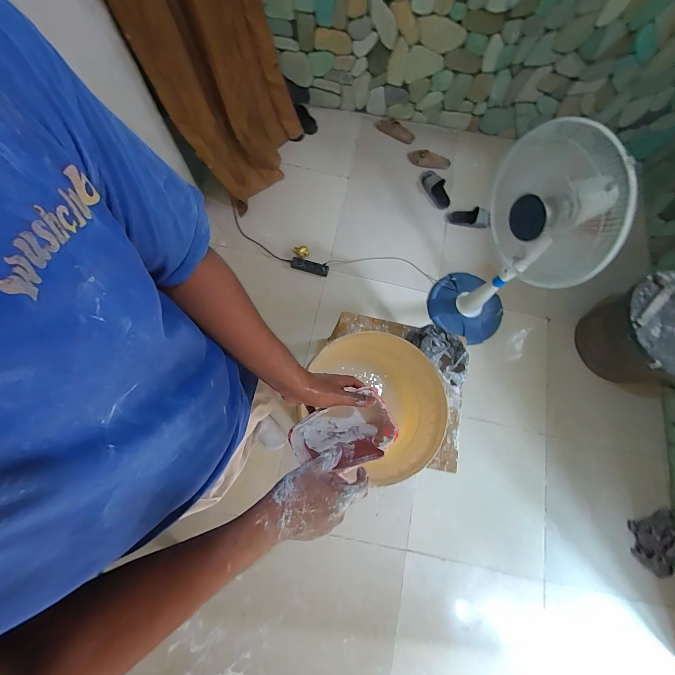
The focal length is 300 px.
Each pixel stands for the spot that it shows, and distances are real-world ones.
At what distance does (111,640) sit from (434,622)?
1.37 m

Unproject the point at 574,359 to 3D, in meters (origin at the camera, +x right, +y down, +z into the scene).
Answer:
(1.243, 0.113, 1.549)

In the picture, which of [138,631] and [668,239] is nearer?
[138,631]

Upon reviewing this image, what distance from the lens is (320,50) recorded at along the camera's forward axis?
64.34 inches

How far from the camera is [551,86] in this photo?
1676 millimetres

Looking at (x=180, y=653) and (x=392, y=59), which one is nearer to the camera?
(x=180, y=653)

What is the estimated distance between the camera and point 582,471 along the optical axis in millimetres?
1386

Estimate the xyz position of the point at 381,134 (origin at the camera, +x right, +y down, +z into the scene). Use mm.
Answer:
(282, -1291, 1885)

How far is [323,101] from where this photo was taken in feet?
6.22

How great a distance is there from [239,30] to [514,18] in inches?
52.61

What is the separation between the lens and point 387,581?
1215mm

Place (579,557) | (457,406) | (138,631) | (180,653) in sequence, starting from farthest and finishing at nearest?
(579,557) > (180,653) > (457,406) > (138,631)

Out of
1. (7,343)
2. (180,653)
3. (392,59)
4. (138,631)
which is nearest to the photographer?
(7,343)

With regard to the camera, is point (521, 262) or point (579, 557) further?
point (579, 557)

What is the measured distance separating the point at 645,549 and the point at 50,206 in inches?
82.23

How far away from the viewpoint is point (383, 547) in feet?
4.12

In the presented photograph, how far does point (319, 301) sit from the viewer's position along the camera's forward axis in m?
1.52

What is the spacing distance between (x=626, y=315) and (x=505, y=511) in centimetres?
100.2

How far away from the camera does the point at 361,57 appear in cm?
166.7

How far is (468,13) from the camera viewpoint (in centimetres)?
145.7

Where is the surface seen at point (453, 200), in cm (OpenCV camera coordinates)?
(70.2, -82.7, 178.3)

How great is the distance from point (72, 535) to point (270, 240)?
177.1 cm

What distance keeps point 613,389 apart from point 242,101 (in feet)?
7.41
